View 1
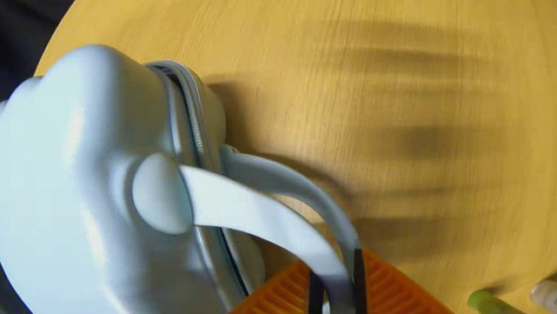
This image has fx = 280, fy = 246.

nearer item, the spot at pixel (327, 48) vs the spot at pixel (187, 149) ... The spot at pixel (187, 149)
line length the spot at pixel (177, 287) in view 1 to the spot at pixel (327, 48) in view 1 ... 228 millimeters
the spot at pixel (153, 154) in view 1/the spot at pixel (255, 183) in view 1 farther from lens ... The spot at pixel (255, 183) in view 1
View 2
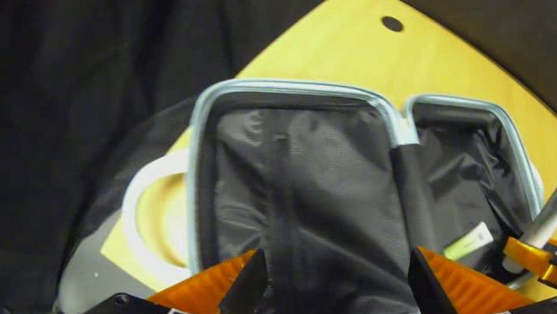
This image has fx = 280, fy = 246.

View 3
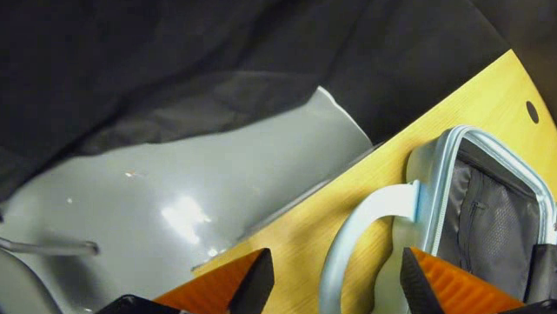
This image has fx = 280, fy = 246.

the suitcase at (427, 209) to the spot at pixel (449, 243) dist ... 52 millimeters
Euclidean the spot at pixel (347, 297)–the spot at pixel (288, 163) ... 731 millimeters
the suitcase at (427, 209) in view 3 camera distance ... 149 millimeters
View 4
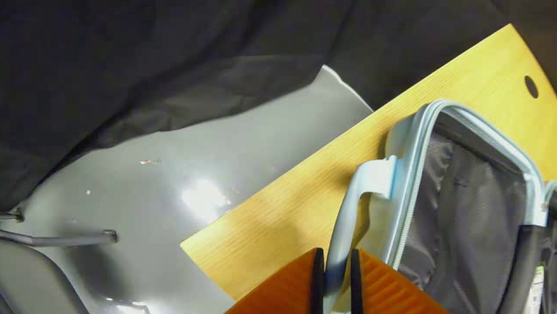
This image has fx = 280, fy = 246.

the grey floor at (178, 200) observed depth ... 771 millimeters
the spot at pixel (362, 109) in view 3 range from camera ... 960 millimeters
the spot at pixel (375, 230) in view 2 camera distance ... 249 millimeters
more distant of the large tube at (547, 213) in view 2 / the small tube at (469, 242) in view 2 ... The small tube
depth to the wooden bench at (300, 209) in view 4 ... 207 millimeters
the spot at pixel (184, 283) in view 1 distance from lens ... 110 millimeters
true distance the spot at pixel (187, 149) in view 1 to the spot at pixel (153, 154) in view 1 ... 23 millimeters
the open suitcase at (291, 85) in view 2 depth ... 291 millimeters
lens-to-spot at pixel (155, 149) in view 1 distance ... 111 millimeters
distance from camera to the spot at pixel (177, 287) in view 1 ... 107 millimeters
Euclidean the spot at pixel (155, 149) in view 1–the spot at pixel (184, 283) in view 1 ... 67 millimeters
